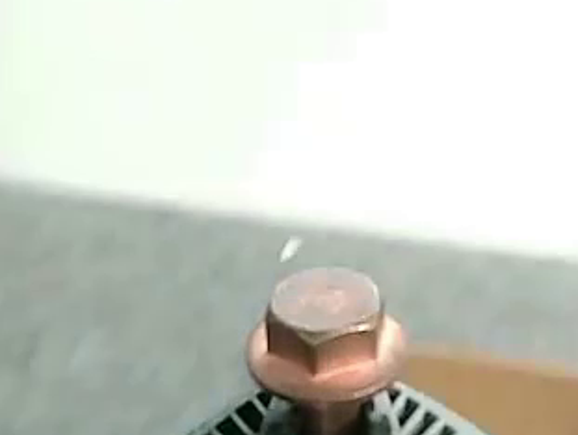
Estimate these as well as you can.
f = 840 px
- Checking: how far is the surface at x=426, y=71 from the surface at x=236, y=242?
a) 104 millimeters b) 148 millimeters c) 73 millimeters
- b
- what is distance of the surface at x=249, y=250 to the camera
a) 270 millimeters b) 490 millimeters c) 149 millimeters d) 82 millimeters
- b
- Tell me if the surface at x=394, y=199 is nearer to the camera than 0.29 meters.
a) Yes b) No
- b
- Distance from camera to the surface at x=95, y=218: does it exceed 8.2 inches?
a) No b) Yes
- b
